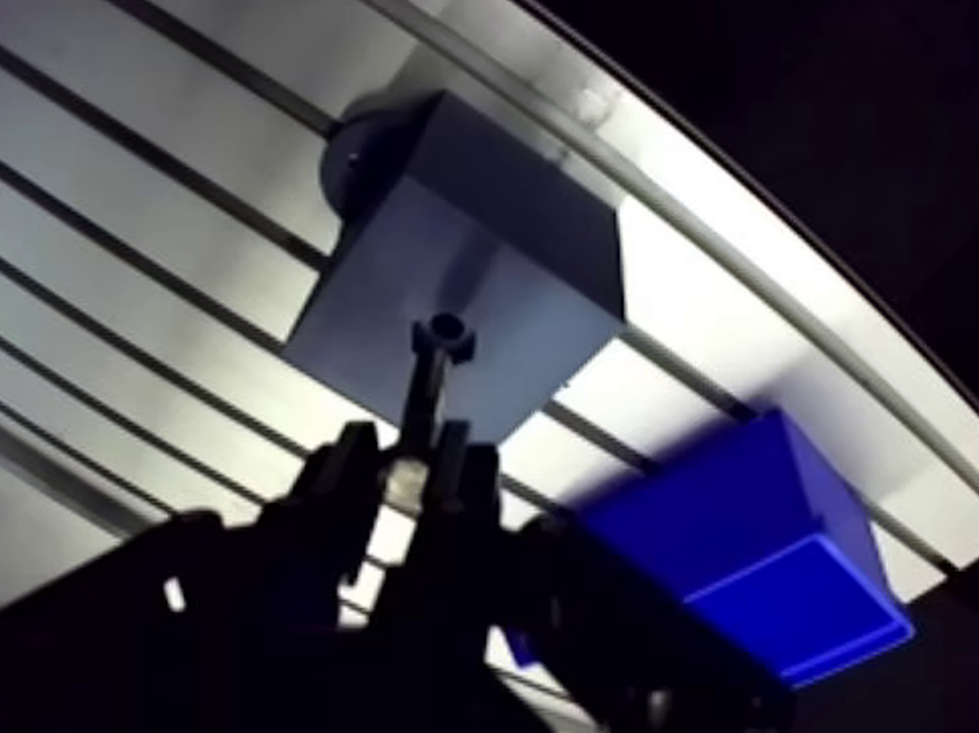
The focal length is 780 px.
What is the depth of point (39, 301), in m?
0.303
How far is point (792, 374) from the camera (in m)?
0.311
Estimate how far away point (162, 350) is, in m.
0.318
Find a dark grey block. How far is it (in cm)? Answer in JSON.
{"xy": [481, 241], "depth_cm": 19.9}
